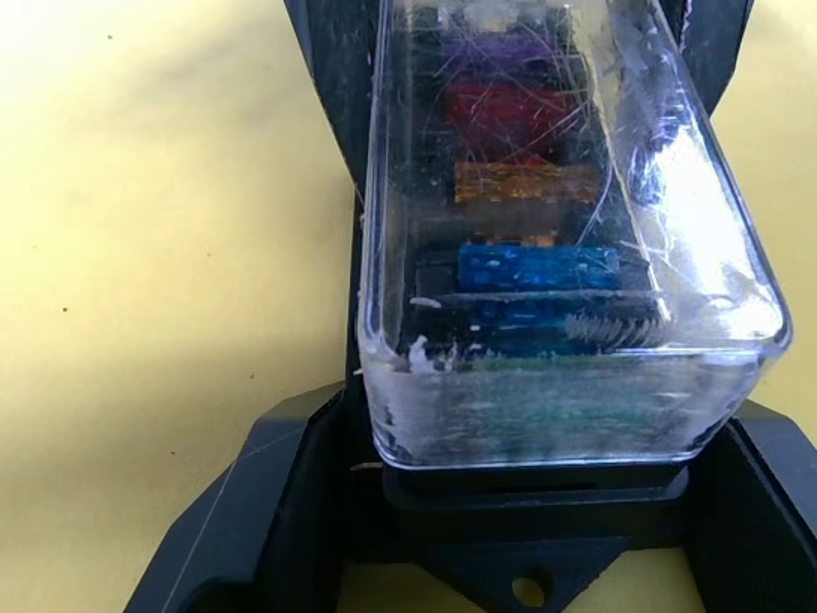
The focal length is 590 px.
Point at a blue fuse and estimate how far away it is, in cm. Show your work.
Pixel: (490, 268)
Edges: (458, 268), (619, 268)
Span in the image = 619 - 458 = 161 px
True span ≈ 1.7 cm
Distance = focal length * true span / span in the image = 590 * 1.7 / 161 = 6.2 cm
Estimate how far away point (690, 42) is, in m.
0.085
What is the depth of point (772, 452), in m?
0.068
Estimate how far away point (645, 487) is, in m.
0.073
